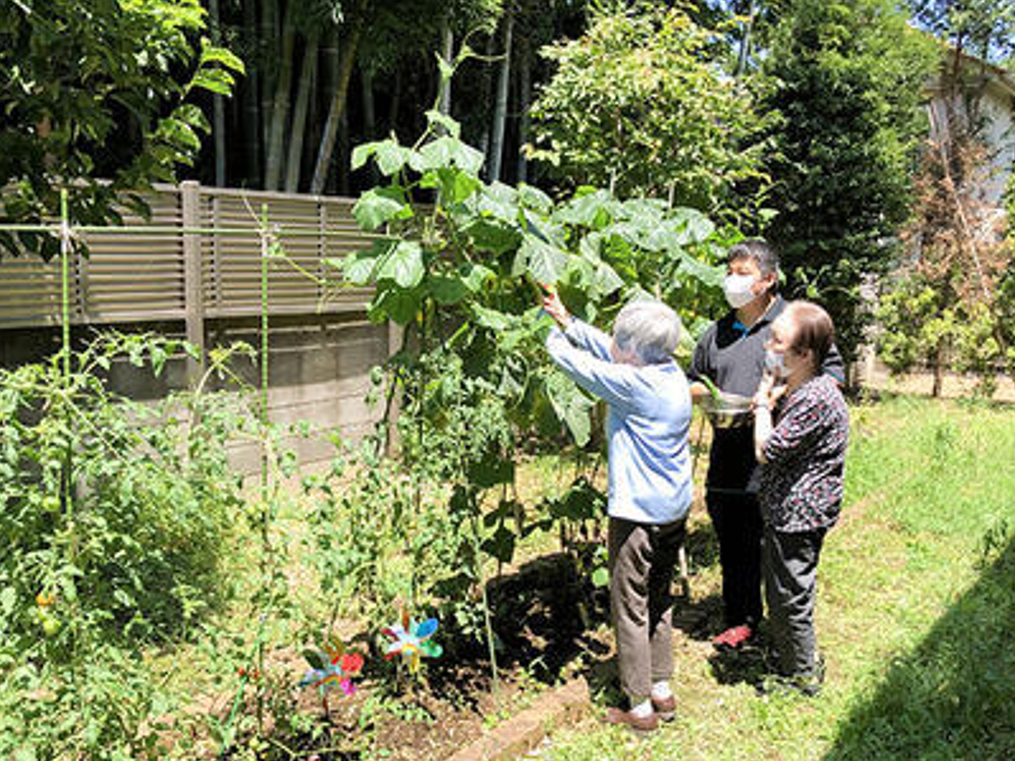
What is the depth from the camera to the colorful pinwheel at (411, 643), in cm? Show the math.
Edge pixels: (382, 647), (441, 647)
Actual size across the line of sight ≈ 20.0 cm
Apparent size = 441 - 382 = 59 px
Focal length ≈ 1060 px
Distance from the camera = focal length × actual size / apparent size = 1060 × 20.0 / 59 = 359.3 cm
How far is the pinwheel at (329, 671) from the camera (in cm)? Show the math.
Edge pixels: (303, 657), (364, 657)
Actual size across the line of sight ≈ 18.9 cm
Apparent size = 364 - 303 = 61 px
Distance from the camera = focal length × actual size / apparent size = 1060 × 18.9 / 61 = 328.4 cm
